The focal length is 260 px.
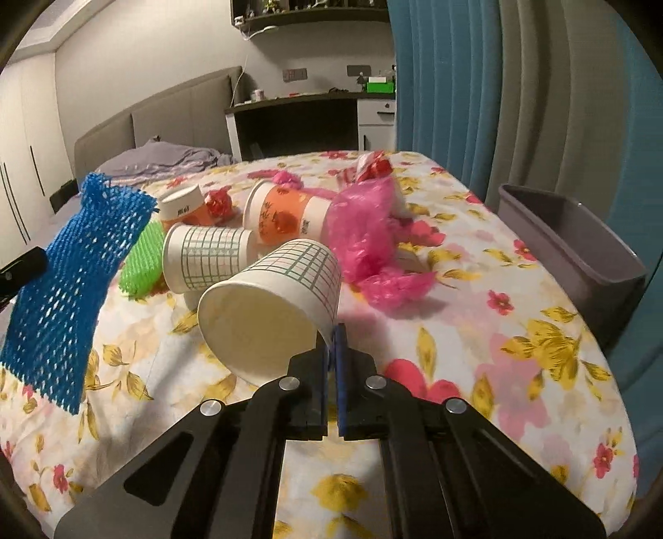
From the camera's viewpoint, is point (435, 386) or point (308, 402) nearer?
point (308, 402)

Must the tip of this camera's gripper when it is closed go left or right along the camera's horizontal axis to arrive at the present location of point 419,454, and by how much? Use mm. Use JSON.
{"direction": "right", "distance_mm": 21}

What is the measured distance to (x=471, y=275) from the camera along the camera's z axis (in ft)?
0.741

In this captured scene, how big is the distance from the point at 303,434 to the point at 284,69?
202.0cm

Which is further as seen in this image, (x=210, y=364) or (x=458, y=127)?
(x=458, y=127)

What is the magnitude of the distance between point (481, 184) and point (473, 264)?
1.416 feet

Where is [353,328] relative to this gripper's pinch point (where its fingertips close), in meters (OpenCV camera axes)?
(0.017, 0.006, 0.062)

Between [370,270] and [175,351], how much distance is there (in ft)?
0.579

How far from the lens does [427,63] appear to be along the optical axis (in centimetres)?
66.9

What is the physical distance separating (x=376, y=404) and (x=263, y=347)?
0.086 metres

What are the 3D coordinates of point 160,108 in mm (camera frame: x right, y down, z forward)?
(-1223, -1176, 1249)

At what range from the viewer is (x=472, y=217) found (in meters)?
0.316

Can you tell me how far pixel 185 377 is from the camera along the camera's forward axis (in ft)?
0.518

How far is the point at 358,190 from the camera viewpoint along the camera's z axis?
19.3 cm

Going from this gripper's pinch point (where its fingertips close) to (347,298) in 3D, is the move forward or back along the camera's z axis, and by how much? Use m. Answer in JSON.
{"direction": "forward", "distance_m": 0.086}

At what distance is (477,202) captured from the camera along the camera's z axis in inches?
13.90

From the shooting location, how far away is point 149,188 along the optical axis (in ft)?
1.895

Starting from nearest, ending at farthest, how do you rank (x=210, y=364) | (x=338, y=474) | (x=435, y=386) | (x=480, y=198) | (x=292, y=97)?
(x=338, y=474)
(x=435, y=386)
(x=210, y=364)
(x=480, y=198)
(x=292, y=97)

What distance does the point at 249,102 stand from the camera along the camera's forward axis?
50.31 inches

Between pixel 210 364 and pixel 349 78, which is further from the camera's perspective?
pixel 349 78

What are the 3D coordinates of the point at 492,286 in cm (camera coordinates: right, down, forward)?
(15.7, 1.4, 21.3)

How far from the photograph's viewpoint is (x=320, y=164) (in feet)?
1.709

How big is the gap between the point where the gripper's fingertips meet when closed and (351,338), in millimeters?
58

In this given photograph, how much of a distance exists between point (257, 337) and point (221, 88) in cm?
179.0

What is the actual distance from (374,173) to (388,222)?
11.4cm

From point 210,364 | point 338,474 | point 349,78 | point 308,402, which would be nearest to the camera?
point 308,402

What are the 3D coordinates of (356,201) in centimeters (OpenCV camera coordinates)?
(2.0, -5.4, 19.1)
